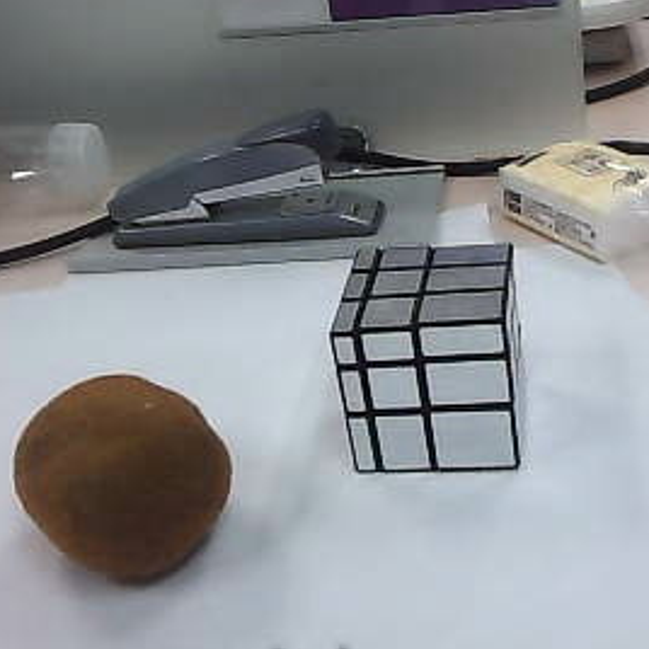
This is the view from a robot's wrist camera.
depth to the kiwi: 32.8 cm
depth to the black-and-white cube: 35.4 cm
breadth of the black-and-white cube: 6.0 cm
